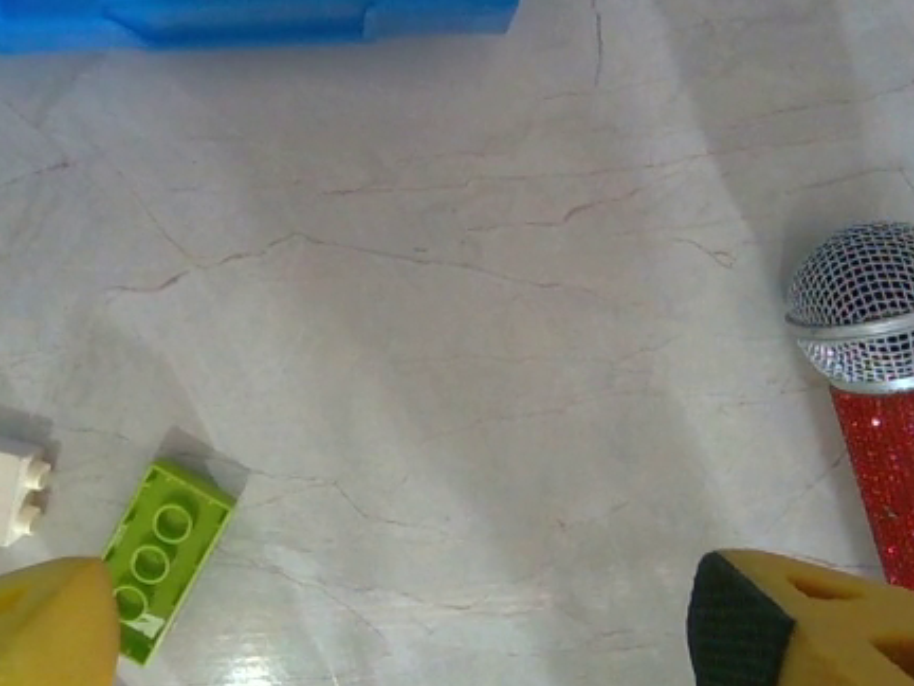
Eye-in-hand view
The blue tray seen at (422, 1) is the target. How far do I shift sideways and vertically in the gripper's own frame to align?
Right: 0.6 cm, up: 4.3 cm.
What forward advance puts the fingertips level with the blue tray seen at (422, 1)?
Approximately 16.5 cm.
